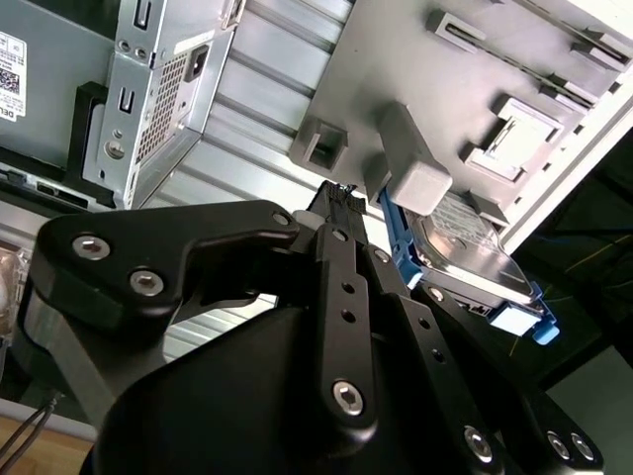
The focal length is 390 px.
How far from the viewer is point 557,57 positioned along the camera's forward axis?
30.5cm

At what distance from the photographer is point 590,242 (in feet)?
4.365

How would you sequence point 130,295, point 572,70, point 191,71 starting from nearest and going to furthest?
1. point 130,295
2. point 191,71
3. point 572,70

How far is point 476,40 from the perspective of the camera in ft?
0.943

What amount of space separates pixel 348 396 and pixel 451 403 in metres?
0.021

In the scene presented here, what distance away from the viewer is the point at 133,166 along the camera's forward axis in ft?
0.641

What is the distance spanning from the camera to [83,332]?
0.068 meters

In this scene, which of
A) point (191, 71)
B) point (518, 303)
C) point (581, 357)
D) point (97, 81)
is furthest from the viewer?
point (581, 357)

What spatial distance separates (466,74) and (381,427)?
12.48 inches

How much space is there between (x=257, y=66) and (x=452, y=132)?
17.7 centimetres

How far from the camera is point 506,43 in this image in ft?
0.989

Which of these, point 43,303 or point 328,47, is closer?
point 43,303

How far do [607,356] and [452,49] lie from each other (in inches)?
67.81

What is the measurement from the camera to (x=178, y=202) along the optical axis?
0.398 meters

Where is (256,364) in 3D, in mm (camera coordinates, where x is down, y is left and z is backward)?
(24, 11, -71)

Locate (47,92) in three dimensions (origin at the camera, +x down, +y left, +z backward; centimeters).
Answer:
(-7.0, 13.0, -18.8)

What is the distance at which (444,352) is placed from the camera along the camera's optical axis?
0.288 feet

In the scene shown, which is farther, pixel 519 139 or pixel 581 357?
pixel 581 357

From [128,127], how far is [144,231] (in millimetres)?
122

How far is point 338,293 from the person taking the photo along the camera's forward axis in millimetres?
91

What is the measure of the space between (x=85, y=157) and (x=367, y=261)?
155mm

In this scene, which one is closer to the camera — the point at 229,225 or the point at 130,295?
the point at 130,295

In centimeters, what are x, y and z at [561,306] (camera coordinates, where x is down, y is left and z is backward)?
(27.2, -95.0, -149.4)
